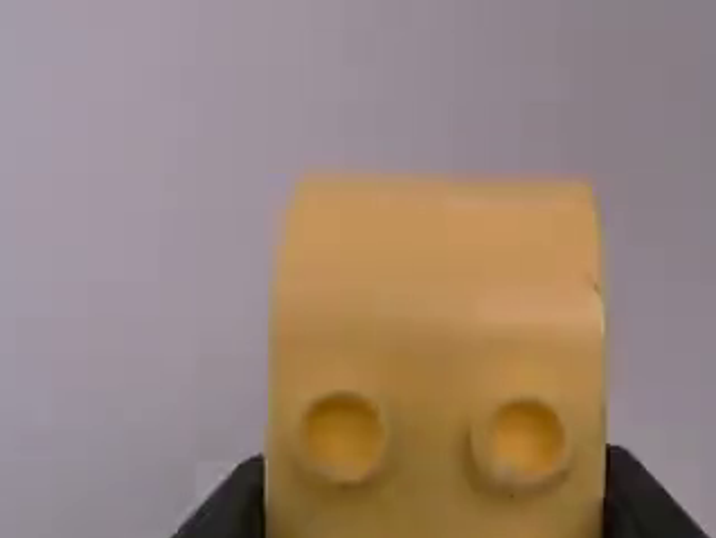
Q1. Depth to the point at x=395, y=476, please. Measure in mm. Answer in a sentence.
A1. Relative to the camera, the point at x=395, y=476 sits at a depth of 85 millimeters.

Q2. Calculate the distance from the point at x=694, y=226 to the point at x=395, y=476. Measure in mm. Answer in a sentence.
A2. The distance from the point at x=694, y=226 to the point at x=395, y=476 is 192 millimeters.

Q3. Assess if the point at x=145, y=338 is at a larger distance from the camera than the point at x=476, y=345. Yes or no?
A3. yes

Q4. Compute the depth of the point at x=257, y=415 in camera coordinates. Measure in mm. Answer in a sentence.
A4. The camera sees the point at x=257, y=415 at a depth of 229 millimeters.

